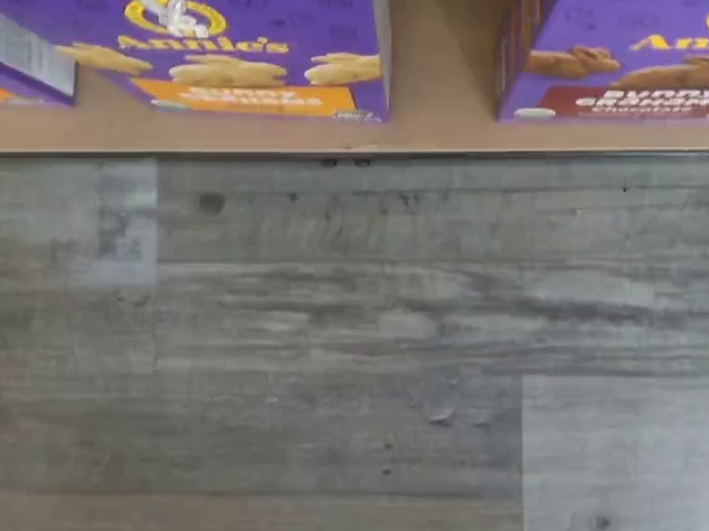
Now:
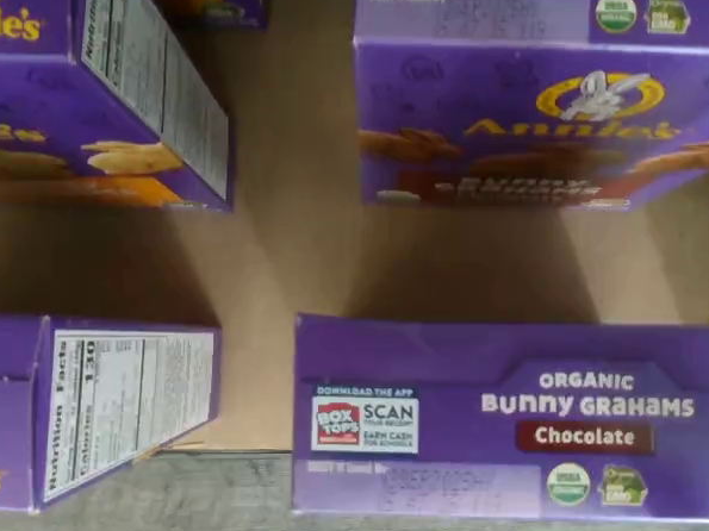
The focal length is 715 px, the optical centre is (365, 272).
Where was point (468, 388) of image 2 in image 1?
out of view
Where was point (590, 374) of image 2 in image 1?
out of view
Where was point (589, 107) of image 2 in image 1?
out of view
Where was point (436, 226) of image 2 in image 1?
out of view
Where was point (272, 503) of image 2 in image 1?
[419, 229]
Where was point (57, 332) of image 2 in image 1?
out of view
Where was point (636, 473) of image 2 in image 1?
out of view
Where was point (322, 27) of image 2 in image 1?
out of view
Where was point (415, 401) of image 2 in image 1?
out of view
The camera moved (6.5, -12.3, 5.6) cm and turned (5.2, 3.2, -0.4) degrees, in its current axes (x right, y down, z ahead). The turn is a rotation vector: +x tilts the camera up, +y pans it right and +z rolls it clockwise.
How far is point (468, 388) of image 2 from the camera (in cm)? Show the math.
In image 1: out of view, so can't triangulate
Depth by eye ~ 16.6 cm
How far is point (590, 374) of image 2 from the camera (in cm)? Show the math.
In image 1: out of view, so can't triangulate
Depth by eye ~ 16.6 cm
